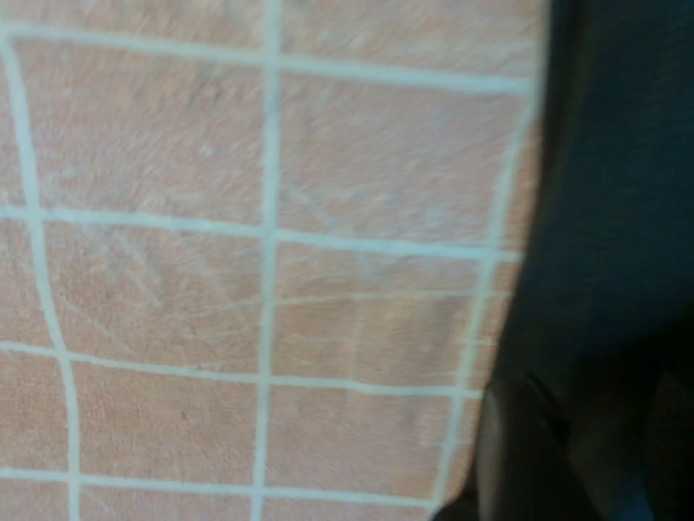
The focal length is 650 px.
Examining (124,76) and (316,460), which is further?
(316,460)

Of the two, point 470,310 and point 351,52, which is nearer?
point 351,52

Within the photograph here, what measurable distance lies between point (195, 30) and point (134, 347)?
74mm

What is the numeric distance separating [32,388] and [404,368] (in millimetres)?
90

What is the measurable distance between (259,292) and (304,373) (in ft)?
0.078

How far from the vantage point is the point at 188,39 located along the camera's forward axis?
11.9 cm

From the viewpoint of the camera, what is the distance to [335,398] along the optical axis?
6.20 inches

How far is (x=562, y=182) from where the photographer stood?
0.401ft

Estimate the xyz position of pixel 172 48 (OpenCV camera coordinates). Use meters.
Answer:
(-0.032, -0.039, 0.120)

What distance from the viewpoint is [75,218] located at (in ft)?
0.449

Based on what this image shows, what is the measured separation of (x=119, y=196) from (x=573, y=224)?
0.297 feet

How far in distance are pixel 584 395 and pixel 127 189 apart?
0.352ft

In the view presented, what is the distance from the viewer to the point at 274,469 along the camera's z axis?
0.559 ft

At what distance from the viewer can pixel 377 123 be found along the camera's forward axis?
125mm

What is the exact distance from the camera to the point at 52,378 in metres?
0.158

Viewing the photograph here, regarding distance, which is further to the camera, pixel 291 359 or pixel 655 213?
pixel 291 359

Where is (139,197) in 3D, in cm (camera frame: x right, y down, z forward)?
(-4.2, -1.3, 13.4)

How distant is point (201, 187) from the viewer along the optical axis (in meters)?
0.133

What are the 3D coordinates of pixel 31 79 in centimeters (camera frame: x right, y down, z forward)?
(-5.9, -3.4, 12.4)

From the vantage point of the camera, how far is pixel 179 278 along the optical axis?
14.3 cm

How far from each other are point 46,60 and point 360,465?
11.7cm
